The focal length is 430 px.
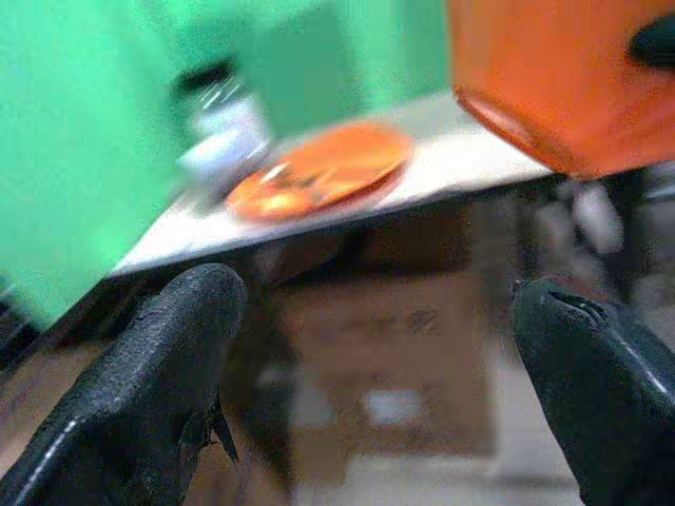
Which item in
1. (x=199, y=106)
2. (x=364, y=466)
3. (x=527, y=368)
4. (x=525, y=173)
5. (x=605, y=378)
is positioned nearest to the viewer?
(x=605, y=378)

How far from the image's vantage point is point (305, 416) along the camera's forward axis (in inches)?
36.08

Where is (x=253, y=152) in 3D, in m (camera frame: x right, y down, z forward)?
(-0.133, -0.157, 0.646)

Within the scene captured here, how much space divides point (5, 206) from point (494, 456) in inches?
33.36

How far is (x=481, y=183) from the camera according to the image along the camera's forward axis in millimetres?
420

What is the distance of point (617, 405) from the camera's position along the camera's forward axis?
0.066 metres

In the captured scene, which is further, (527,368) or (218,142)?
(218,142)

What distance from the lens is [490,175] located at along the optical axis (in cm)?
42.9

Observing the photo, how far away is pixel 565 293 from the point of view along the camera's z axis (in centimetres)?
8.4

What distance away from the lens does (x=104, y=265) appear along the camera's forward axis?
482 millimetres

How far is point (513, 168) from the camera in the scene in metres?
0.427

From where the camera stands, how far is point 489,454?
81.1 centimetres

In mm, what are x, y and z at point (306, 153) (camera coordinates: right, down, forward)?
(-48, -141, 587)

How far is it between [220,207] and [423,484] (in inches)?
25.10

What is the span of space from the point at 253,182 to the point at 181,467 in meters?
0.488

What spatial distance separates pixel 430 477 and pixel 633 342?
853 millimetres

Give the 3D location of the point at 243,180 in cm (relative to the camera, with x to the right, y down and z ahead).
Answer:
(-12.6, -9.7, 54.8)

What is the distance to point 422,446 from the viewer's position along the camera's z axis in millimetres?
842

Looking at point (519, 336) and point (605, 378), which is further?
point (519, 336)

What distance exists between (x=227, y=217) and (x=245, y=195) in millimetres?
34

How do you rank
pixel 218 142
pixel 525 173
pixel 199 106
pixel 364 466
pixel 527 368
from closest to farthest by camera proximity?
pixel 527 368, pixel 525 173, pixel 218 142, pixel 199 106, pixel 364 466
